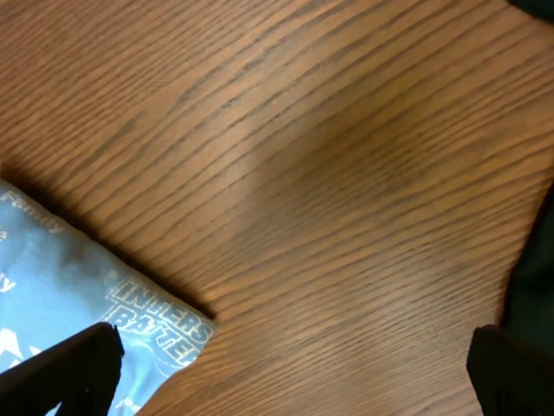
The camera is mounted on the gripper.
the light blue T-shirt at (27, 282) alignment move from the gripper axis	16.4 centimetres left, 6.5 centimetres down.
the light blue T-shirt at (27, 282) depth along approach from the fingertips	11.3 centimetres.
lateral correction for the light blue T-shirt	Left.
